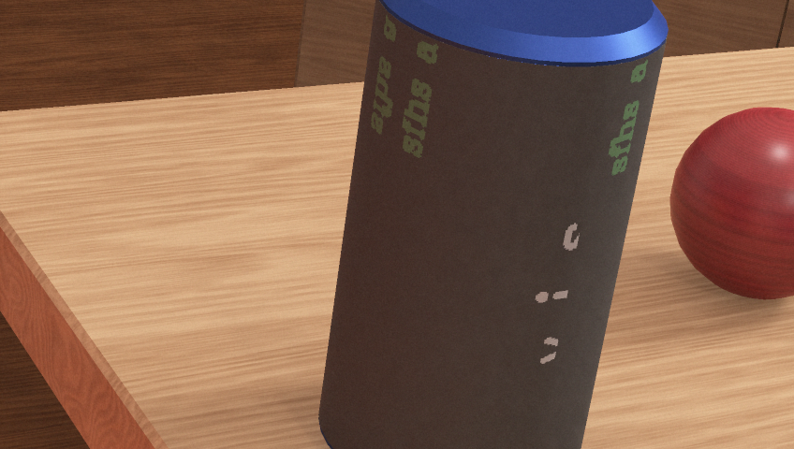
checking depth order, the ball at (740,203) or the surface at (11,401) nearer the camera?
The ball at (740,203)
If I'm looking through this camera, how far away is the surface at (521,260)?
43.8cm
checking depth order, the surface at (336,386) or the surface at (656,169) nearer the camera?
The surface at (336,386)
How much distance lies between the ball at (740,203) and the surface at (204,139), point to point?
17.9cm
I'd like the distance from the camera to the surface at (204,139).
64.0cm
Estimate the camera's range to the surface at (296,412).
50.2cm
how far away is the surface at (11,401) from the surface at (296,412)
160.9cm
